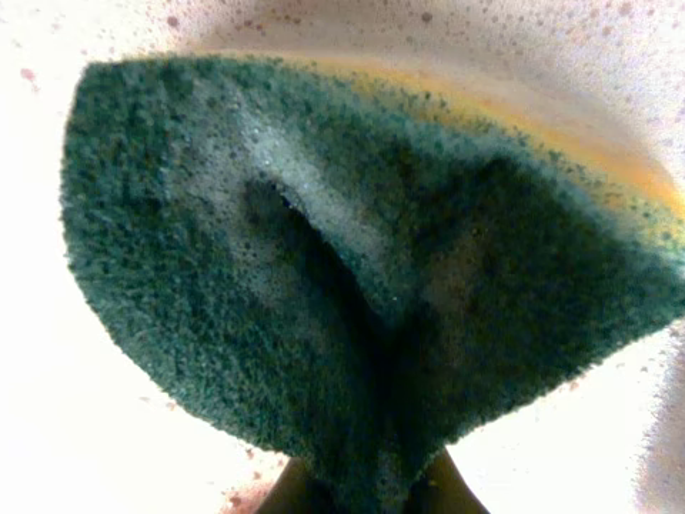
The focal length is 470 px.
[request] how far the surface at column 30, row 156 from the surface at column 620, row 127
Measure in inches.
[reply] 3.8 in
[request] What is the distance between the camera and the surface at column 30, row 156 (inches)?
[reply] 3.2 in
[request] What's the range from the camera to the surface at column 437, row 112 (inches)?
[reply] 2.7 in
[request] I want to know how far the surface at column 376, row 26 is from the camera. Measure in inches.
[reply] 2.9 in
